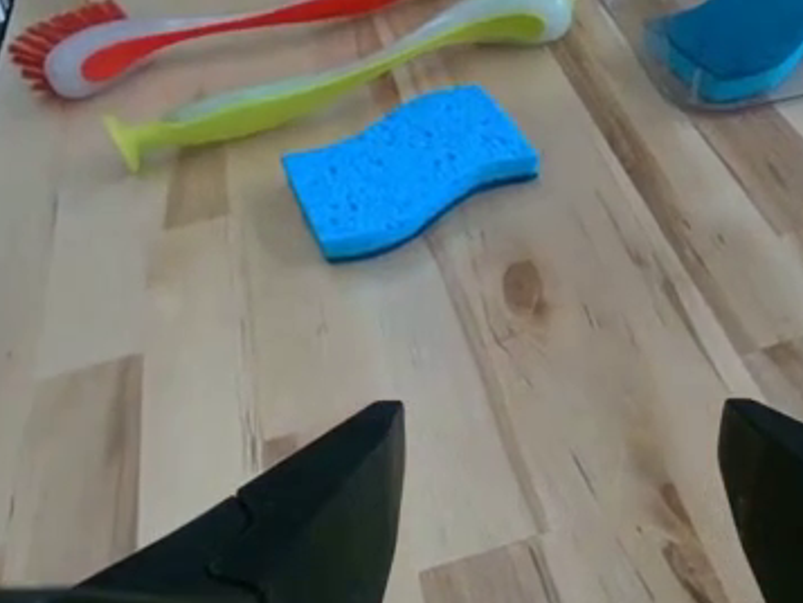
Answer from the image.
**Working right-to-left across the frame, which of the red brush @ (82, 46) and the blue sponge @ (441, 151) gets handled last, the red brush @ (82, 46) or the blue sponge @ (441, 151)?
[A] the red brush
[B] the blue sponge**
A

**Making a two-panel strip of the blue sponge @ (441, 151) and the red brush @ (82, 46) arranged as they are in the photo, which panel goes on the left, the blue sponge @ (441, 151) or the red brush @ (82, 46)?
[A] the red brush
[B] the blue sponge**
A

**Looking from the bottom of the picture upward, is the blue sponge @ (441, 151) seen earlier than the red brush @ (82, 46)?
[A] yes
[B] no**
A

